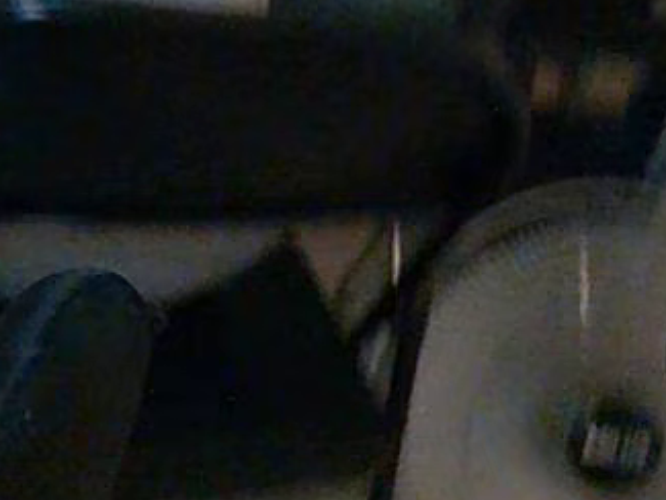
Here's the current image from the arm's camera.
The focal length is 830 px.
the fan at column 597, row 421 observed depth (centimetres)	70.1
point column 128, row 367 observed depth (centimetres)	9.8
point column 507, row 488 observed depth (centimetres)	72.0
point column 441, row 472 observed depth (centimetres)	71.4
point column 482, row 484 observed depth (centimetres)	71.8
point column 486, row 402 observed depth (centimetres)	70.7
